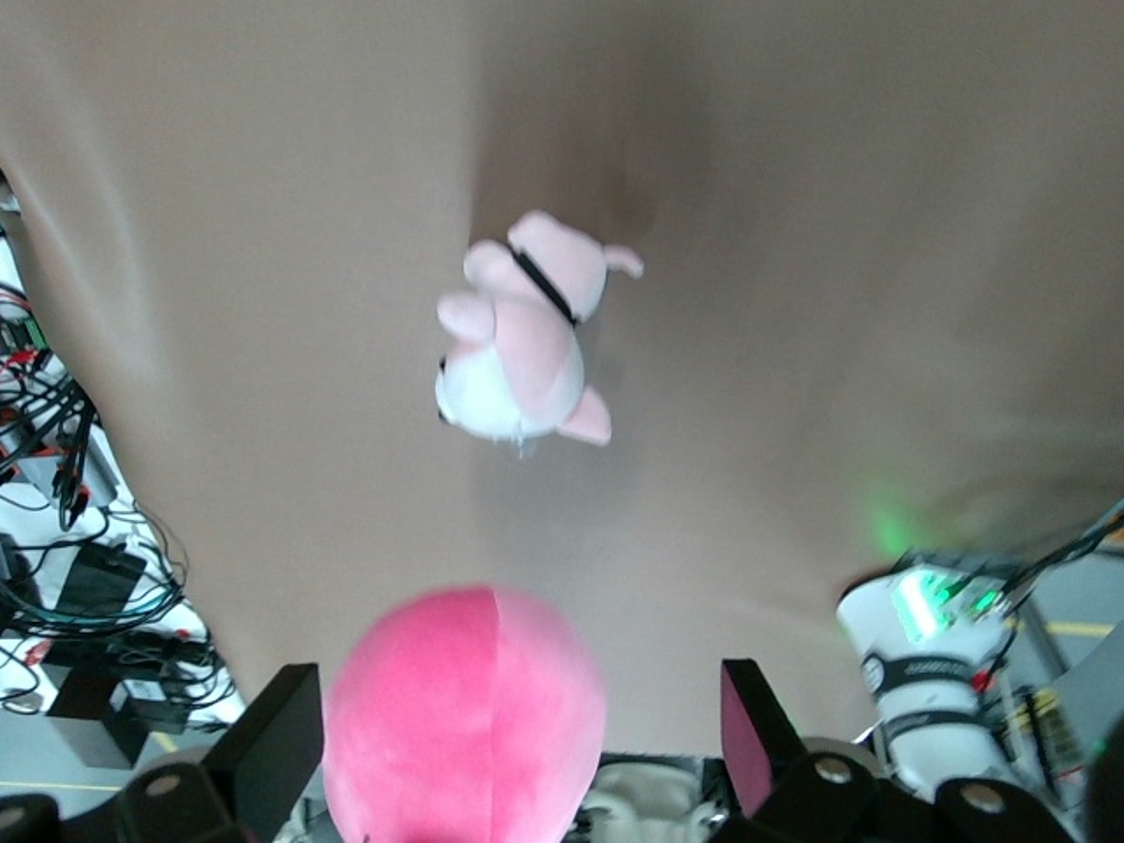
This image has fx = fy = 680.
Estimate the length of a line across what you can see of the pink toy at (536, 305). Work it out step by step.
Actual size ≈ 18.0 cm
Endpoints: (511, 439), (553, 220)
Size in pixels = √((553 − 511)² + (439 − 220)²) = 223 px
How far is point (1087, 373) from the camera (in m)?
0.66
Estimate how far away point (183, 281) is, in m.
0.61
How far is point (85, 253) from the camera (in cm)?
58.9
